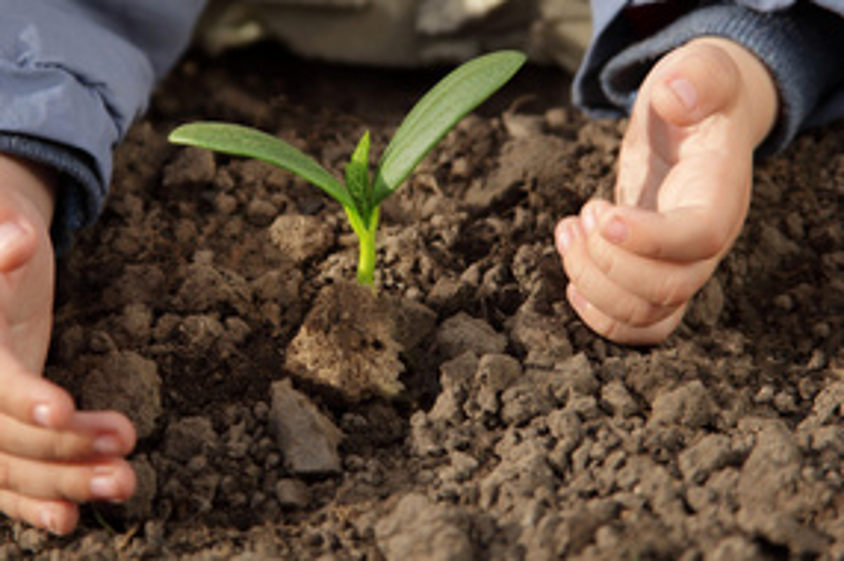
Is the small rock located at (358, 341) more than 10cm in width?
Nope.
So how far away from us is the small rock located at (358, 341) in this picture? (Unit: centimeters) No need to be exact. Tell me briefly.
69cm or so.
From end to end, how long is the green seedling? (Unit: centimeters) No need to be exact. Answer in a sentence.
I'd guess 12cm.
